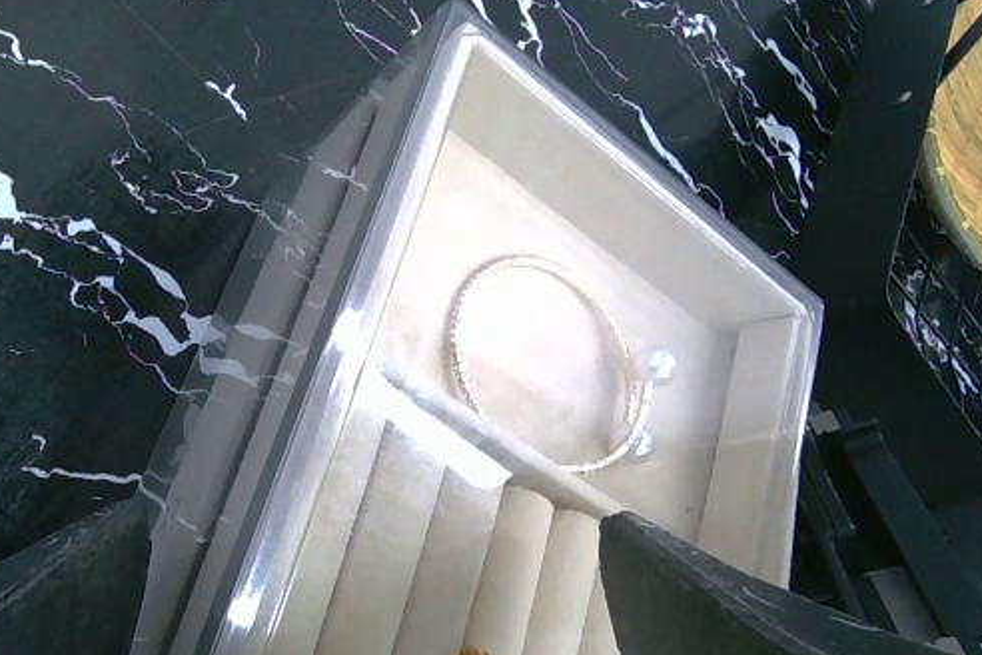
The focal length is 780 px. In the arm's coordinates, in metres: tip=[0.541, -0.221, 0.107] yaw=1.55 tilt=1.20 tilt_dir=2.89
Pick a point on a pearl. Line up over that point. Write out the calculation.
Pearl: pixel (657, 366)
Spot straight below the gripper: (362, 533)
Error right in the picture ≈ 0.091 m
Error up in the picture ≈ 0.053 m
Picture right, in the arm's axes = (cos(yaw), sin(yaw)) = (cos(1.55), sin(1.55)) = (0.021, 1.000)
Picture up, in the arm's axes = (-sin(yaw), cos(yaw)) = (-1.000, 0.021)
Move = error right × picture right + error up × picture up = 0.091 × (0.021, 1.000) + 0.053 × (-1.000, 0.021) = (-0.051, 0.092) m
New position = tip + move = (0.541, -0.221) + (-0.051, 0.092) = (0.490, -0.129) m
Distance to move = √((-0.051)² + 0.092²) = 0.105 m
Lined up already (within 0.02 m)? 0.105 ≥ 0.02, so no
